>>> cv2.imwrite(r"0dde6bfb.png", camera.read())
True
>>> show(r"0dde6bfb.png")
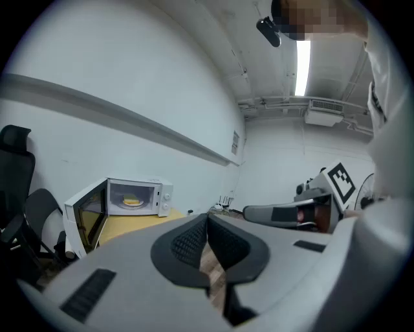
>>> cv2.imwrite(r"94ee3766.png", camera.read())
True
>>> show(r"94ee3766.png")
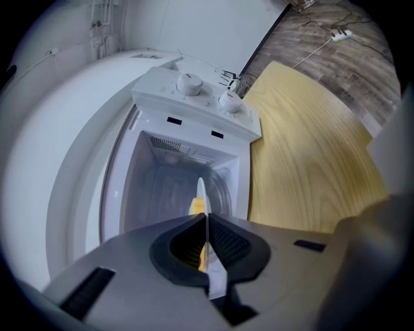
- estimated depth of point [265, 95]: 0.20 m
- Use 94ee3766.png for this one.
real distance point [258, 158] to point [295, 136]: 0.09 m
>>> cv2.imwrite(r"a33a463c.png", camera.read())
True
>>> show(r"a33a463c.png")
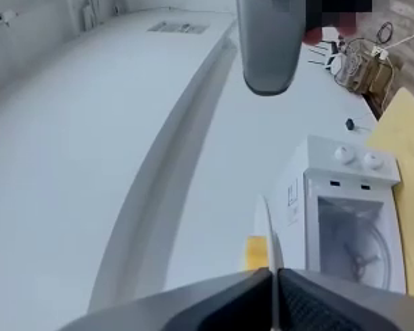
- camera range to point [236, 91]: 1.41 m
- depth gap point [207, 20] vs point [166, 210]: 1.29 m
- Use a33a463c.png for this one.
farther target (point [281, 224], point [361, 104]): point [361, 104]
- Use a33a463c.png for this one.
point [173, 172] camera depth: 0.97 m
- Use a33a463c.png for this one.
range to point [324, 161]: 0.36 m
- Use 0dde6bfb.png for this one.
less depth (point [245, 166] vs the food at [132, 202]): the food at [132, 202]
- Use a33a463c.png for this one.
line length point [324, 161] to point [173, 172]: 0.73 m
